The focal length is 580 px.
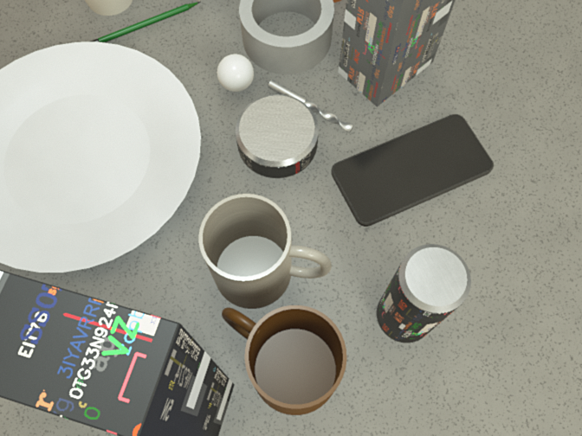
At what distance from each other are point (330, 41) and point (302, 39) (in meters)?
0.055

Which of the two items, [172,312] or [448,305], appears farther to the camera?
[172,312]

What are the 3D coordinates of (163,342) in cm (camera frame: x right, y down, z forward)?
(-5.9, 5.8, 26.9)

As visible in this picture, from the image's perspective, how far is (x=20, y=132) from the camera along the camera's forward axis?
0.623 meters

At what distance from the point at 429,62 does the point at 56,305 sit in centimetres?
50.9

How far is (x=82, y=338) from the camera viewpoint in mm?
269

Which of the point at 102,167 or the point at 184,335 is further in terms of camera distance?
the point at 102,167

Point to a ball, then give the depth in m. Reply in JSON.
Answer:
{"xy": [235, 73], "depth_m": 0.612}

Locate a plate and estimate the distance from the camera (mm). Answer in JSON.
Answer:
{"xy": [69, 157], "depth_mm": 612}

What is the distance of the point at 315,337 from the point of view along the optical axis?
54.0 cm

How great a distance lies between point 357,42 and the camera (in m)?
0.583

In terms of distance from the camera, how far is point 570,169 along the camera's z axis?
23.95 inches

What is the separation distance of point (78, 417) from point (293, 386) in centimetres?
29.1

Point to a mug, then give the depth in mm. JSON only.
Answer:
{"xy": [252, 250], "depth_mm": 572}

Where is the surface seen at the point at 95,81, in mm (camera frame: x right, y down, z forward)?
(-217, -152, 642)

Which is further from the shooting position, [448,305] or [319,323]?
[319,323]

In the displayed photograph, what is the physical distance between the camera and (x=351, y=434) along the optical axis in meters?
0.512

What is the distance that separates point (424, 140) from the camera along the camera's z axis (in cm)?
61.2

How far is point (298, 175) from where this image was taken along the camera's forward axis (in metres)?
0.607

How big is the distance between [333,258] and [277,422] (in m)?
0.163
